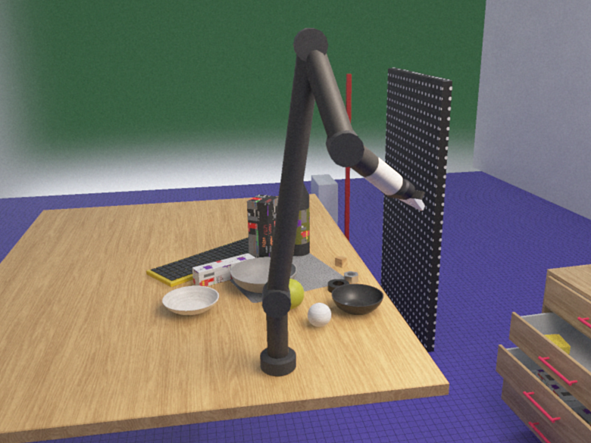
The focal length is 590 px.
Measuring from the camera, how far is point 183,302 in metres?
1.54

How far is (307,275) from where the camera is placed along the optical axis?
170.4 centimetres

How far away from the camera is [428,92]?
107.70 inches

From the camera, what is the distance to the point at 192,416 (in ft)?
3.67

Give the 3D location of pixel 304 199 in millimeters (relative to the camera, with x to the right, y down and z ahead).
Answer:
(29, -67, 1791)

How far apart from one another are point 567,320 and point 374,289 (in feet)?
3.36

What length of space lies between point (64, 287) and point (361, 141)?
1069mm

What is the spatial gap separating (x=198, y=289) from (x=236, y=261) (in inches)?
6.31

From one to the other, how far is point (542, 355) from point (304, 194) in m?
1.06

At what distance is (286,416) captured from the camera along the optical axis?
2.53 meters

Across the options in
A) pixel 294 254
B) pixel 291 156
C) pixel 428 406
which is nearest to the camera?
pixel 291 156

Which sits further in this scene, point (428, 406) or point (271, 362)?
point (428, 406)

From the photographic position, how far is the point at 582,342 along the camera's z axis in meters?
2.26

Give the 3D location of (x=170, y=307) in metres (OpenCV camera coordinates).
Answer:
(-0.317, 0.218, 1.501)

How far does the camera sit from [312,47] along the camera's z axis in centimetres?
101.5

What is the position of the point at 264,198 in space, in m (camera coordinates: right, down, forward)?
(-0.089, -0.068, 1.715)

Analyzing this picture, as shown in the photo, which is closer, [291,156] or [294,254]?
[291,156]

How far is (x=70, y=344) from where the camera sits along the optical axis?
4.447 feet

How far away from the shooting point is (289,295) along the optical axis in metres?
1.18

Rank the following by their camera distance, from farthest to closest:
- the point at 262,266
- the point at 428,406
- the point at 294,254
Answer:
the point at 428,406 → the point at 294,254 → the point at 262,266

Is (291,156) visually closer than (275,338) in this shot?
Yes

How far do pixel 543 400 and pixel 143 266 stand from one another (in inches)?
56.00

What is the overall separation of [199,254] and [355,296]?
1.798ft
